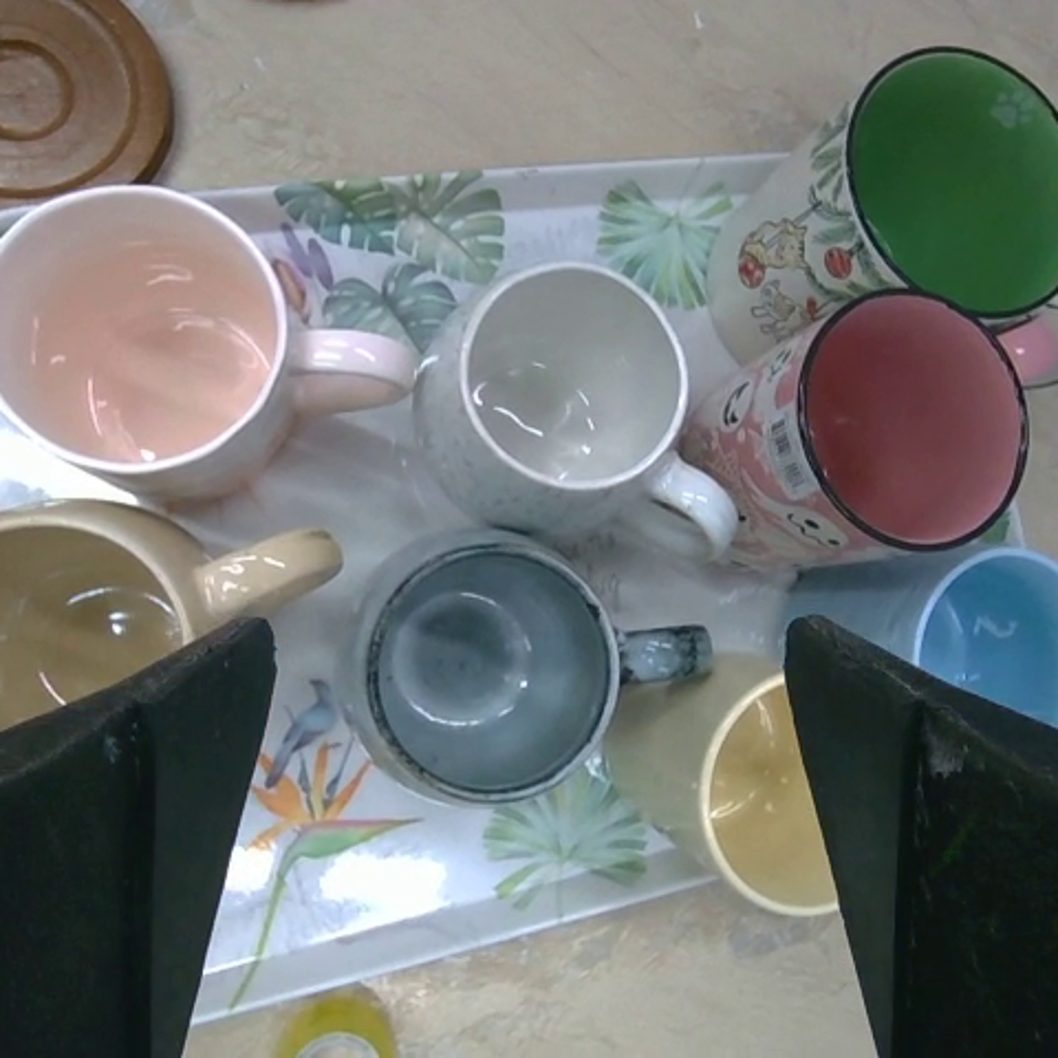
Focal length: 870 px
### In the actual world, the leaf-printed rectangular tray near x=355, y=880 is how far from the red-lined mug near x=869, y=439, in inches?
11 in.

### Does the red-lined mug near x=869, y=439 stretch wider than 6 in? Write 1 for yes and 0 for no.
0

